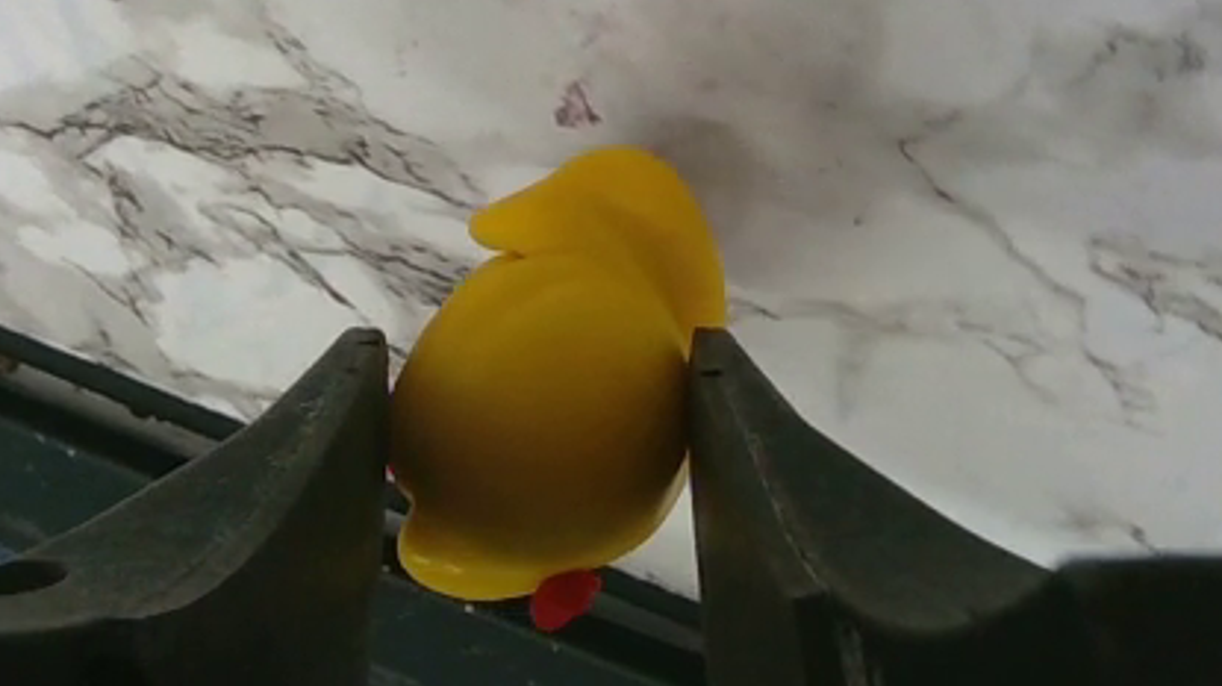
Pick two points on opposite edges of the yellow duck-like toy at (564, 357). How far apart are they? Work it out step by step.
Physical size: about 6.4 cm
Edge pixels: (485, 597), (634, 151)
Apparent size = sqrt((634 - 485)^2 + (597 - 151)^2) = 470 px
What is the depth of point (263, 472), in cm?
9.5
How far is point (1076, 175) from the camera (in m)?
0.16
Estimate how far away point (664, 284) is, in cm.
15.4
